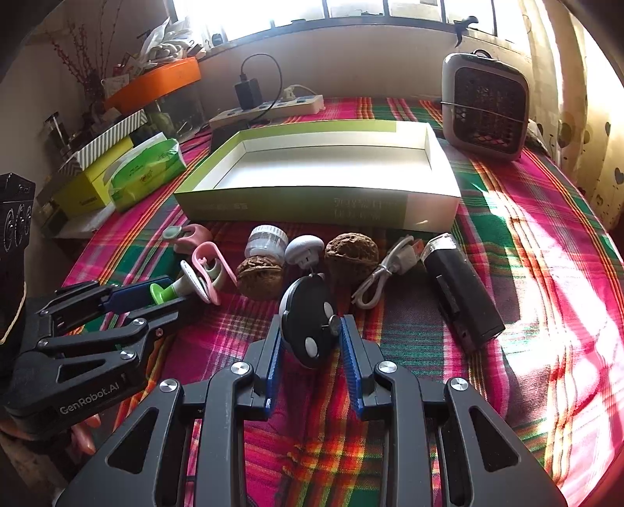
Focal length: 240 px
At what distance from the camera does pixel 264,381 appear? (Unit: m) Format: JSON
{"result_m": 0.073}
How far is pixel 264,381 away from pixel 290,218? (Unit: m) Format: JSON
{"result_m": 0.137}
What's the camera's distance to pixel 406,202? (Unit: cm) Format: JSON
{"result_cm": 14.8}
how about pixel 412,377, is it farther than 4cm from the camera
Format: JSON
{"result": true}
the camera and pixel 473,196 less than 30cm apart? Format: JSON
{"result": true}
